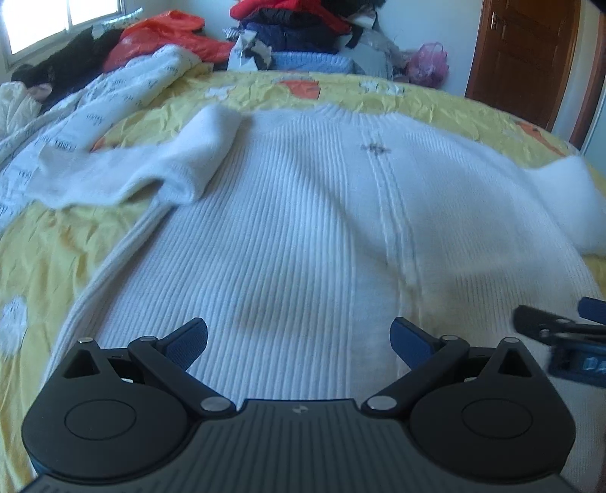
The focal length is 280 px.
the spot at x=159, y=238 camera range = 8.6 inches
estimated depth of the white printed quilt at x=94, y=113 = 13.2 inches
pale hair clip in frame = No
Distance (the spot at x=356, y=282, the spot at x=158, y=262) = 5.9 inches
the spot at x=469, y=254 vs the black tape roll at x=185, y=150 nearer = Not in this picture
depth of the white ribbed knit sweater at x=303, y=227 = 8.8 inches
